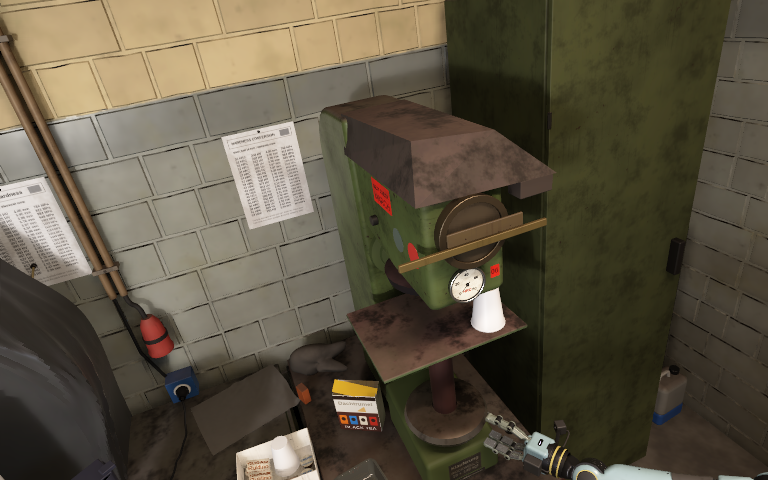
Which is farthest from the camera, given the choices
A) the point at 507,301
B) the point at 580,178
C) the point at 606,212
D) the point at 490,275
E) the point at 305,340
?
the point at 305,340

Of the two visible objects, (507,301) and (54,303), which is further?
(507,301)

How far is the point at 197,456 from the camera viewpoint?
1.354 metres

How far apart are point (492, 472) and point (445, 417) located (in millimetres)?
218

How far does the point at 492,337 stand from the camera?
936mm

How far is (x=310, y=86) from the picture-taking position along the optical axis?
135.4 cm

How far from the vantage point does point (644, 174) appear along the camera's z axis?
1284mm

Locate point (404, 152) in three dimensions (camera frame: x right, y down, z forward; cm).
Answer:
(3.3, -14.2, 75.0)

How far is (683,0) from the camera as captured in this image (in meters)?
1.100

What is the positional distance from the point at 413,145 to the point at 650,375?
4.938 ft

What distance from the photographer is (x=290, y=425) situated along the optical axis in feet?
4.623

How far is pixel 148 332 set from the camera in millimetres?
1380

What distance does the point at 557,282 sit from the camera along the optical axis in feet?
4.356

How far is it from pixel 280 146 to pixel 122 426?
958 mm

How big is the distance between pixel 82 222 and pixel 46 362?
40.7 centimetres

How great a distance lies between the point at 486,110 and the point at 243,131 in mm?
704

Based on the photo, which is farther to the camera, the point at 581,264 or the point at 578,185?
the point at 581,264

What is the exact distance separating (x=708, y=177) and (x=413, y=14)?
4.181 feet

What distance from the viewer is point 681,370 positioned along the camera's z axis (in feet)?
7.011

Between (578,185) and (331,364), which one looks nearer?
(578,185)

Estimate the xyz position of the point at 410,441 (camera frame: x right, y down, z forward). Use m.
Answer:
(0.068, 0.516, 1.184)

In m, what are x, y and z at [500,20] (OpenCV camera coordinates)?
(0.291, -0.548, 1.154)

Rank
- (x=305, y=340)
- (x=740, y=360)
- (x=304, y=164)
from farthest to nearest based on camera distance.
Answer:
(x=740, y=360)
(x=305, y=340)
(x=304, y=164)
